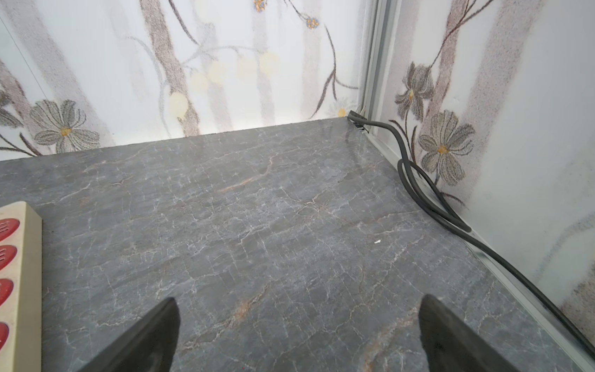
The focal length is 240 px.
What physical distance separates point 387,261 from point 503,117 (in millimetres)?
215

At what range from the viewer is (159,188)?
35.5 cm

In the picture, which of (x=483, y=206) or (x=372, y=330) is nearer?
(x=372, y=330)

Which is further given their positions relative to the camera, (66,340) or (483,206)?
(483,206)

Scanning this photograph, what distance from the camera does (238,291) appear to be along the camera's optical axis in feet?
0.77

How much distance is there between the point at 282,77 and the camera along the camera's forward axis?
466mm

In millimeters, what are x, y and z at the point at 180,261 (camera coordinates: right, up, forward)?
(-128, -76, 260)

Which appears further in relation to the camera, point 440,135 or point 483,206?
point 440,135

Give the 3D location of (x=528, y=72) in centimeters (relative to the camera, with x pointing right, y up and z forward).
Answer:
(24.7, 11.3, 25.3)

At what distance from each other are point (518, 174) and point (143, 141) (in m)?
0.60

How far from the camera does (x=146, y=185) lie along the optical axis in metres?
0.36

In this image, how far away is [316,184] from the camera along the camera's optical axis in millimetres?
357

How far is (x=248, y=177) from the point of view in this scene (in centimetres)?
37.2

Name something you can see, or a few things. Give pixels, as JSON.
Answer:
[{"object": "black cable", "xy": [427, 198]}]

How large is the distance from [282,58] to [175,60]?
193mm

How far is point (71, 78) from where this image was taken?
1.293ft

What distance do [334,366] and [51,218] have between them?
0.38 meters

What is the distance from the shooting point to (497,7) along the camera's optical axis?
10.61 inches
